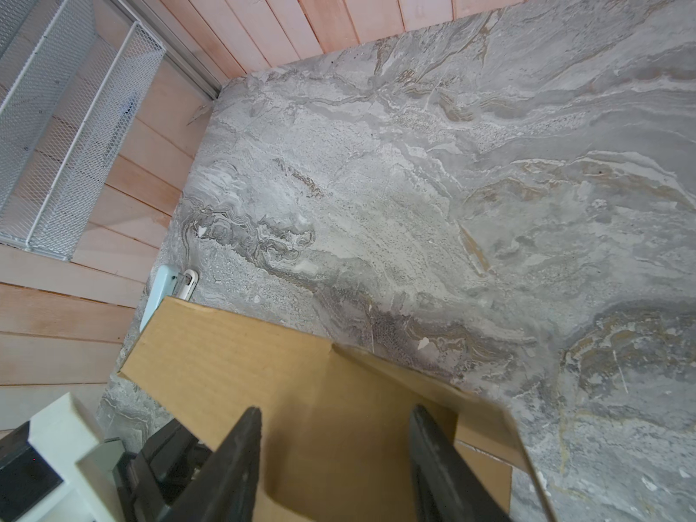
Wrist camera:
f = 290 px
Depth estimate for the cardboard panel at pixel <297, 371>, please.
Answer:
0.111 m
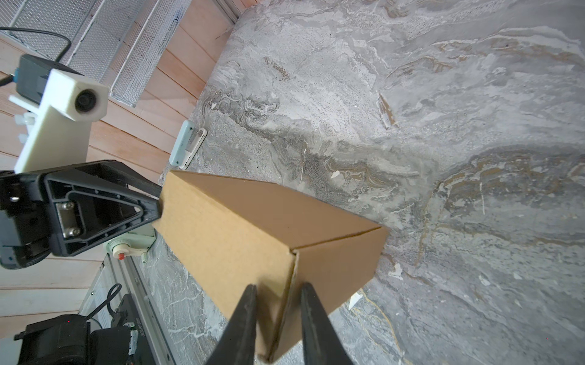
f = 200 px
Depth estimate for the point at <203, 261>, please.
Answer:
0.129 m
